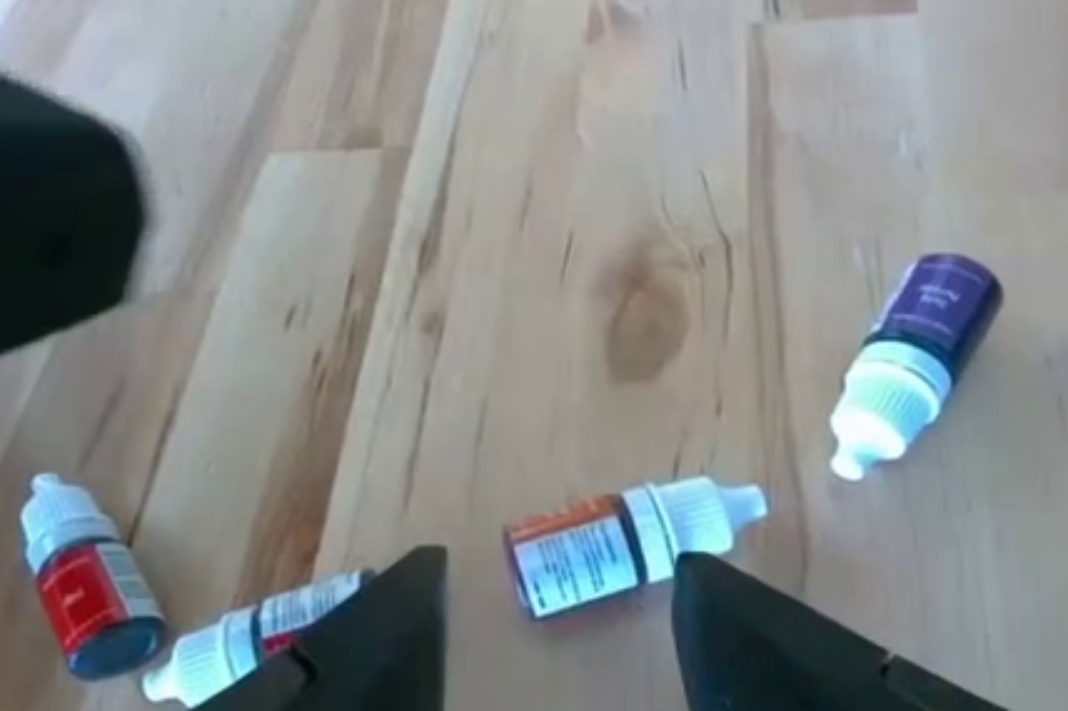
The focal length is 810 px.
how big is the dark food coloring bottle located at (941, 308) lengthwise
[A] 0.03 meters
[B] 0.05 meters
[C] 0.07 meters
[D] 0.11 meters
B
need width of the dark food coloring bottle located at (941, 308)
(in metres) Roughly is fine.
0.02 meters.
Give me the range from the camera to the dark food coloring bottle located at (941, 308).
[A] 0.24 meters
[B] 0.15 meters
B
